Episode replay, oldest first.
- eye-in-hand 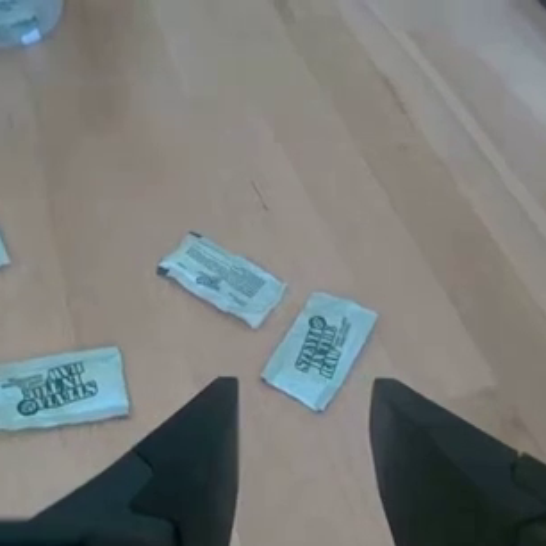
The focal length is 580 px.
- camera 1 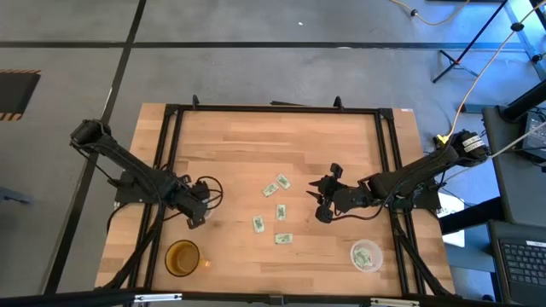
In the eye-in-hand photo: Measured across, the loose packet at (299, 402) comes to 3.4 cm.
